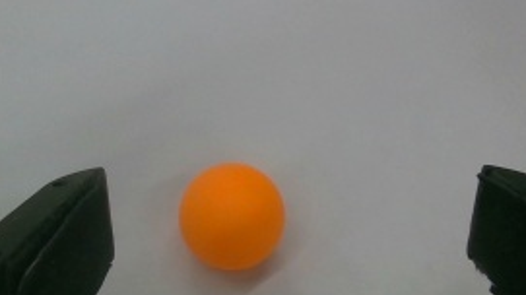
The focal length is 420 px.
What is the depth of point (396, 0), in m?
0.291
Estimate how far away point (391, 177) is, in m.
0.206
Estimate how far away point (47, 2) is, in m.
0.241
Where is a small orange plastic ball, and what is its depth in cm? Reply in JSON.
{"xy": [231, 218], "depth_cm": 14.6}
